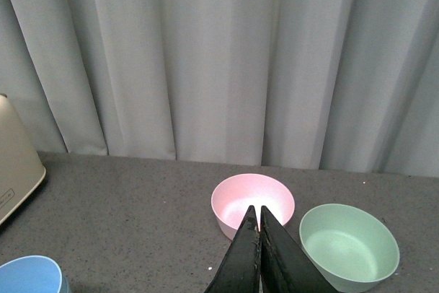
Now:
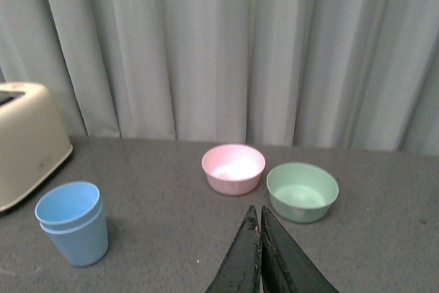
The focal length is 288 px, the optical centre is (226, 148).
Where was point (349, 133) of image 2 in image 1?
[387, 153]
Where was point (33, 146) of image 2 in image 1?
out of view
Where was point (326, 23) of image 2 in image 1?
[375, 18]
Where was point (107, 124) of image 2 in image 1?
[91, 139]
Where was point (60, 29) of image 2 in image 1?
[22, 22]
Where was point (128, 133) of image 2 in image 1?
[117, 151]
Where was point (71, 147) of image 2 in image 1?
[43, 172]
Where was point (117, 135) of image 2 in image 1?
[103, 152]
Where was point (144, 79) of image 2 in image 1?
[136, 87]
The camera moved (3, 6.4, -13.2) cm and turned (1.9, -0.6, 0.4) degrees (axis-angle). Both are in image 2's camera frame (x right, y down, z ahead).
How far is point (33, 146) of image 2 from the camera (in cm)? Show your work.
Match in image 1: out of view, so can't triangulate
Depth: about 52.9 cm
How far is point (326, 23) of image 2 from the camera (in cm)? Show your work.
Match in image 1: (375, 18)
Lens distortion: small
Corrected for the turn = (375, 18) rotated by (-1.9, 0.6, -0.4) degrees = (376, 28)
Parallax in x = 376 - 326 = 50 px
Pixels from centre = 376 - 226 = 150 px
Depth = (focal length * move right - pixels from centre * move ahead) / parallax = (288 * 3 - 150 * (-13.2)) / 50 = (864 - (-1980)) / 50 = 2844 / 50 = 56.9 cm
